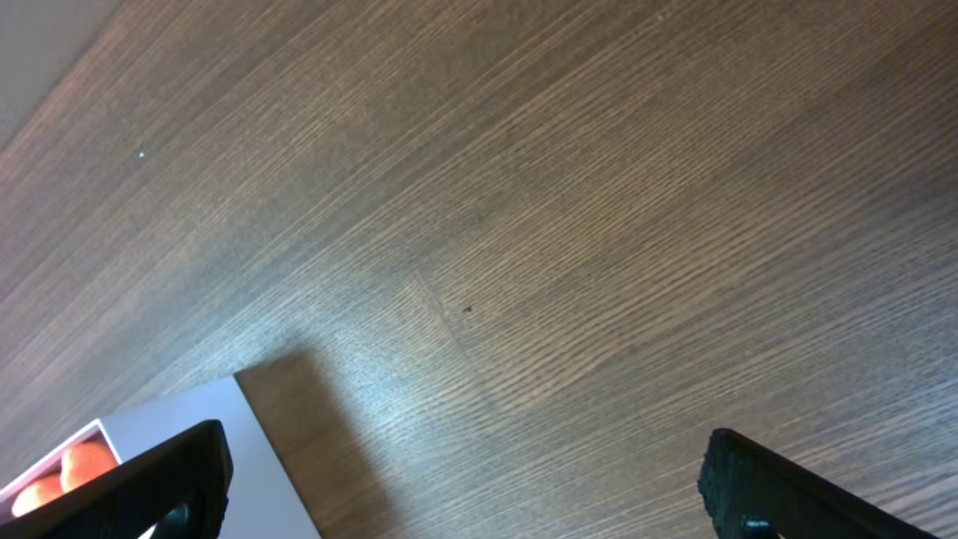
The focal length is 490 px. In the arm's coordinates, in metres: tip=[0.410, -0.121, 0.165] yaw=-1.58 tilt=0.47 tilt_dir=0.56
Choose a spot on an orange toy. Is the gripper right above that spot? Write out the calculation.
Orange toy: at (35, 491)
Spot straight below the gripper: (562, 321)
Error right in the picture ≈ -0.291 m
Error up in the picture ≈ -0.102 m
Picture right, in the arm's axes = (cos(yaw), sin(yaw)) = (cos(-1.58), sin(-1.58)) = (-0.009, -1.000)
Picture up, in the arm's axes = (-sin(yaw), cos(yaw)) = (1.000, -0.009)
Move = error right × picture right + error up × picture up = -0.291 × (-0.009, -1.000) + (-0.102) × (1.000, -0.009) = (-0.099, 0.292) m
Goal = tip + move = (0.410, -0.121) + (-0.099, 0.292) = (0.311, 0.171) m
Length of the move = √((-0.099)² + 0.292²) = 0.308 m
Lined up (within 0.02 m)? 0.308 ≥ 0.02, so no
